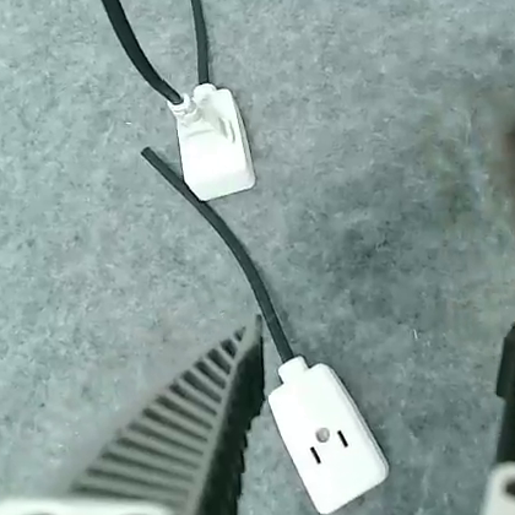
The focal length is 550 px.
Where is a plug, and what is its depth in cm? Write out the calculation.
Pixel: (335, 453)
Edge pixels: (289, 360), (357, 496)
Apparent size = √((357 − 289)² + (496 − 360)²) = 152 px
Real size ≈ 5.3 cm
Distance from the camera = focal length × real size / apparent size = 550 × 5.3 / 152 = 19.2 cm
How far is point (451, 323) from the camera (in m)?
0.216
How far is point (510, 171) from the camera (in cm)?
22.4
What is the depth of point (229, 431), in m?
0.092
